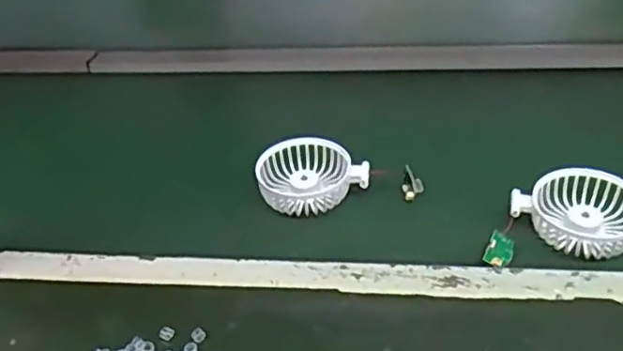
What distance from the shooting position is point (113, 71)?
861mm

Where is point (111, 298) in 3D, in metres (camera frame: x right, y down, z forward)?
(-0.155, 0.095, 0.502)

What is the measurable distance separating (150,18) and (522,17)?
2.277 feet

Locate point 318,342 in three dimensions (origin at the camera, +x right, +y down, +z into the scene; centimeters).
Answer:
(0.5, 11.8, 46.0)

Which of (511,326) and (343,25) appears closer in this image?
(511,326)

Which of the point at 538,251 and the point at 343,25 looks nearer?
the point at 538,251

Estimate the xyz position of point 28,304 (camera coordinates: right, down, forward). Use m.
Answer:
(-0.219, 0.100, 0.504)

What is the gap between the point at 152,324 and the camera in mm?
476

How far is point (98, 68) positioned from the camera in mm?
863

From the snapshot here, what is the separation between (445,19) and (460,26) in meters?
0.03

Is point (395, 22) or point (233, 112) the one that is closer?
point (233, 112)

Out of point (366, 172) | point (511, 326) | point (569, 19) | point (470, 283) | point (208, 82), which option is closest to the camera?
point (511, 326)

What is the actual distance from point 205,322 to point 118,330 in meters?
0.06

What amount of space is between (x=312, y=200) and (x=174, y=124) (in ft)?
1.19

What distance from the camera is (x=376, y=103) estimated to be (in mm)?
959

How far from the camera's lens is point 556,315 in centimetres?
45.9

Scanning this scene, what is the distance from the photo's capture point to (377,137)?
38.70 inches

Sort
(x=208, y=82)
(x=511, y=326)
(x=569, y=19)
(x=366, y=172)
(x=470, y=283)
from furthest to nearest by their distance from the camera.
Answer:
(x=569, y=19) > (x=208, y=82) > (x=366, y=172) > (x=470, y=283) > (x=511, y=326)

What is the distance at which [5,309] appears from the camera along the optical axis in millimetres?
505

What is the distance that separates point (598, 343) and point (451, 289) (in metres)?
0.11

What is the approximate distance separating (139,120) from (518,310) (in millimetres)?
583

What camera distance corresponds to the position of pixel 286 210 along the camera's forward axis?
60.4 cm

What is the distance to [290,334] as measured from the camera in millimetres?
465
